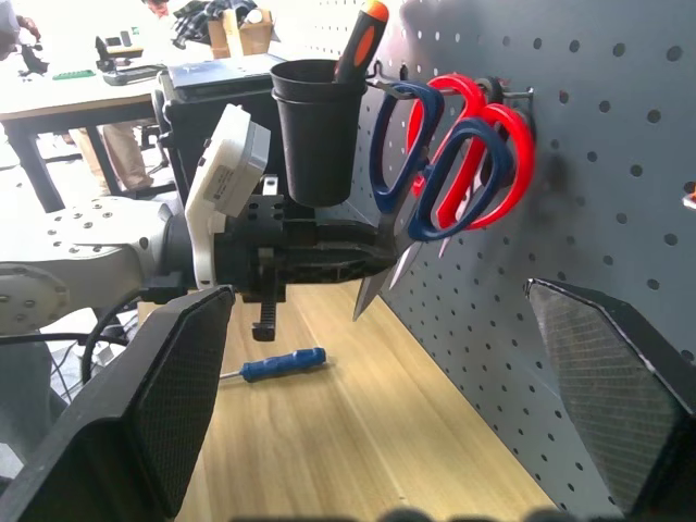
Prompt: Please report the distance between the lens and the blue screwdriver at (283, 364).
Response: 423mm

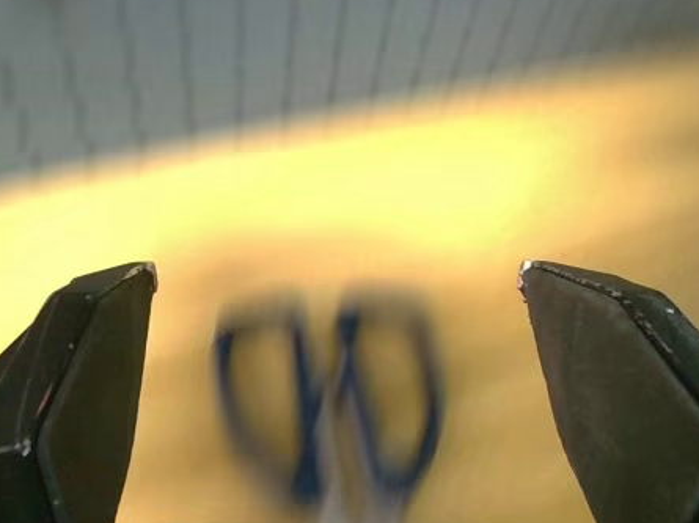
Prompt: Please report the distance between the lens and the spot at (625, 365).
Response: 82mm

